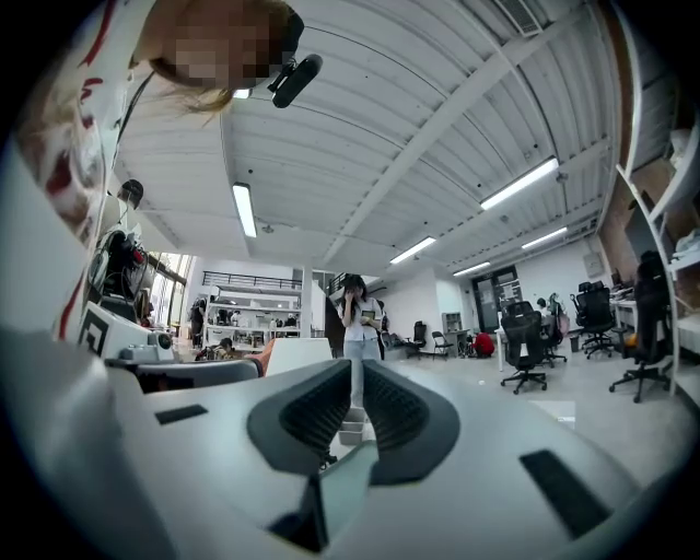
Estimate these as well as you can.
(1) Depth check: which is nearer the camera, the spot at (368, 166) or the spot at (467, 358)?
Solution: the spot at (368, 166)
(2) Guess how far the spot at (310, 258) is from the lens. Report lengths in m.
Solution: 4.44 meters
(3) Now find how far the spot at (329, 172) is from the spot at (417, 147). Report lengths in m.
Solution: 1.13 meters
(4) Range to the spot at (448, 338)? Report lengths in m.
Solution: 4.42 meters
(5) How far off is the spot at (329, 172) from whoever took this picture? Report lengths in m.
Solution: 1.94 meters
(6) What is the depth value of the spot at (417, 147)? Report lengths in m.
Solution: 1.43 meters
(7) How far is the spot at (467, 358) to the spot at (310, 258)? Report lengths in m.
Solution: 5.13 meters
